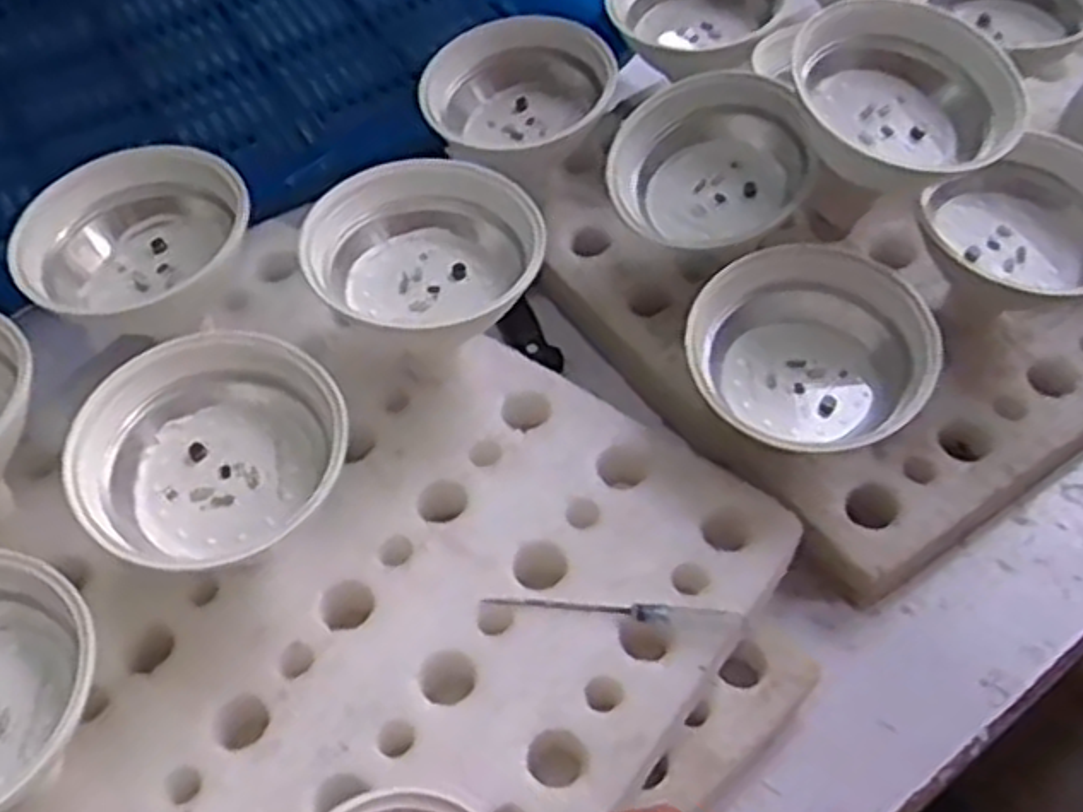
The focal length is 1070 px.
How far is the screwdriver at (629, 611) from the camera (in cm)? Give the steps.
Opposite edges: (487, 605), (743, 617)
Physical span parallel to the image plane ~ 11.5 cm
Apparent span = sqrt((743 - 487)**2 + (617 - 605)**2) = 256 px
Distance from the camera = focal length * physical span / apparent span = 1070 * 11.5 / 256 = 48.1 cm
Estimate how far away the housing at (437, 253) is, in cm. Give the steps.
Opposite edges: (297, 252), (545, 252)
Physical span parallel to the image plane ~ 12.1 cm
Apparent span = 545 - 297 = 248 px
Distance from the camera = focal length * physical span / apparent span = 1070 * 12.1 / 248 = 52.2 cm
